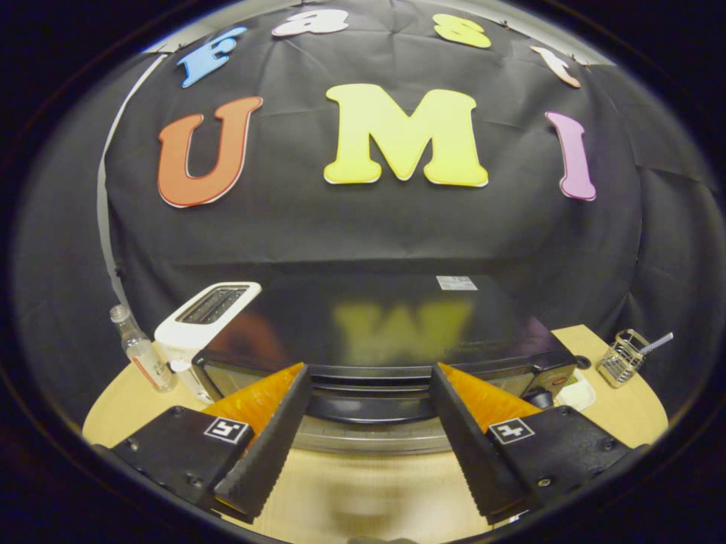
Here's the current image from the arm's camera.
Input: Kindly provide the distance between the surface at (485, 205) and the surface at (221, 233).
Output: Measured in 3D, the distance from the surface at (485, 205) to the surface at (221, 233) is 22.6 inches.
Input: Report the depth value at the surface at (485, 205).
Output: The depth of the surface at (485, 205) is 17.9 inches.
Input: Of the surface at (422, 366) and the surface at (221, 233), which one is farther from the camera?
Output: Checking the surface at (221, 233) against the surface at (422, 366), the farther from the camera turns out to be the surface at (221, 233).
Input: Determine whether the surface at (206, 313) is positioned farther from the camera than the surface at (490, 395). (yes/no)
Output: Yes.
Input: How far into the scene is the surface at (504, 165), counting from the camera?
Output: In this image, the depth of the surface at (504, 165) is roughly 16.8 inches.
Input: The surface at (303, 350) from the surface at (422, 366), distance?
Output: The distance separating the surface at (303, 350) and the surface at (422, 366) is roughly 3.5 inches.
